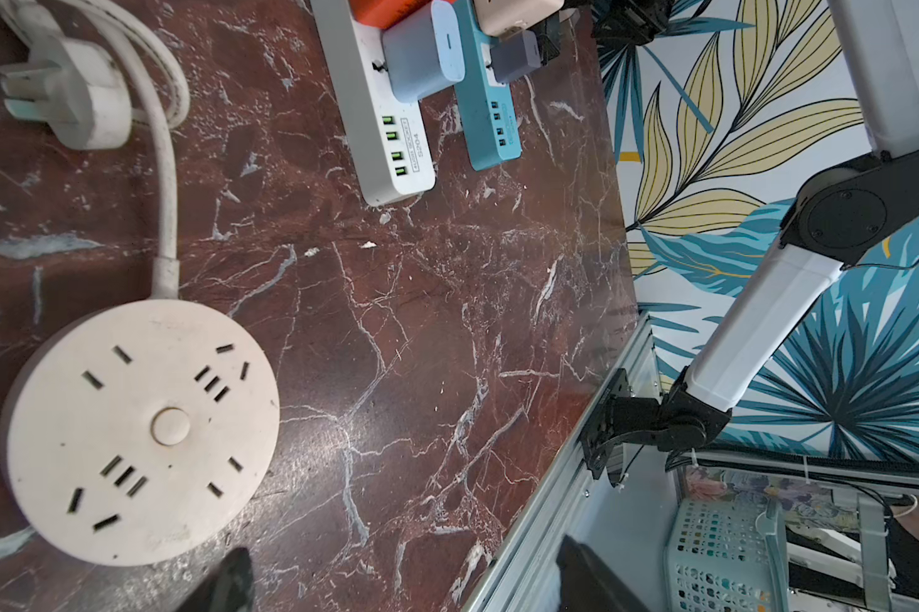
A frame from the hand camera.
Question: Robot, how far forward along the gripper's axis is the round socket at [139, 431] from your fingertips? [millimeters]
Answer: 69 mm more.

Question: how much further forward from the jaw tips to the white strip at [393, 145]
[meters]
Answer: Still 0.241 m.

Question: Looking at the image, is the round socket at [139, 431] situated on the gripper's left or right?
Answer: Hmm, left.

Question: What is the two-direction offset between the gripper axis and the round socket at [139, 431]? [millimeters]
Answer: The gripper should go 106 mm to the left and 22 mm down.

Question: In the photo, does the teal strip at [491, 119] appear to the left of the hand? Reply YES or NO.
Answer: NO

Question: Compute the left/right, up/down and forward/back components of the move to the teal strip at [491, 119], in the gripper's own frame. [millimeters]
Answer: In the end effector's own frame, reaching the teal strip at [491, 119] takes a move of 76 mm to the right, 71 mm up and 357 mm forward.

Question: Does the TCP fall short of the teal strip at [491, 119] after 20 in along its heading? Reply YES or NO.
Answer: NO

